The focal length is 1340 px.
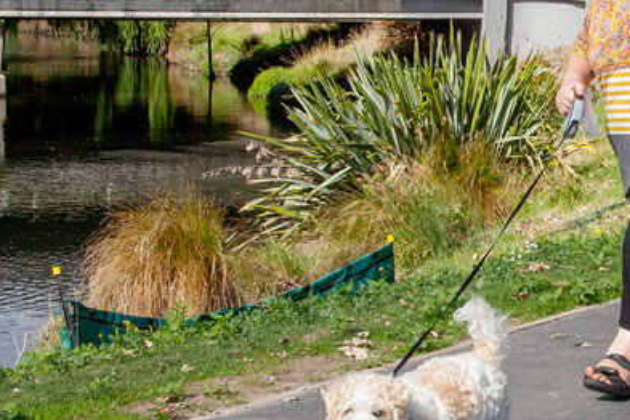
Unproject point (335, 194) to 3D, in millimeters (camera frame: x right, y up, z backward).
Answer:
(250, 182, -16053)

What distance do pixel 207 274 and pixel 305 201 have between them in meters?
3.04

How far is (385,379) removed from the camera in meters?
4.46

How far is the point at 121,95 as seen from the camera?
54.1m

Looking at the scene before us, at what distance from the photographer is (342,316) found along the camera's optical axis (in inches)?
328

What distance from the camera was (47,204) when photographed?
2867cm

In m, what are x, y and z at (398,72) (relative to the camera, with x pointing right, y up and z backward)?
(1.04, 1.70, -16.64)

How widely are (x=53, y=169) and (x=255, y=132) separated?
26.3 ft

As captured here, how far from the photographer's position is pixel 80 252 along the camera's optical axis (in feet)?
75.6

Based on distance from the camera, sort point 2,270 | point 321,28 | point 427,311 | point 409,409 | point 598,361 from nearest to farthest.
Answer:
point 409,409 → point 598,361 → point 427,311 → point 2,270 → point 321,28

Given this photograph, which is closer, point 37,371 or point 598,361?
point 598,361

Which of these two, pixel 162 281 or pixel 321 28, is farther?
pixel 321 28

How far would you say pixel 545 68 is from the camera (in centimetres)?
1895

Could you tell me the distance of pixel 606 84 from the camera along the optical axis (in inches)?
232

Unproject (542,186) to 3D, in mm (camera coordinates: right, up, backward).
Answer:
(2895, 295, -16969)

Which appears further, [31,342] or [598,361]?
[31,342]

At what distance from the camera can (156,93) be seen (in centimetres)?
5465

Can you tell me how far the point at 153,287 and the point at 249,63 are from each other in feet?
155

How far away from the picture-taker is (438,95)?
16.5m

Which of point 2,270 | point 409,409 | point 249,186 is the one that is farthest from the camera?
point 249,186

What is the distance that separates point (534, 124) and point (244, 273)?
5.30m

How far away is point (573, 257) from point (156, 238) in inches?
211

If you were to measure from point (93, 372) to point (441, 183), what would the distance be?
26.8ft
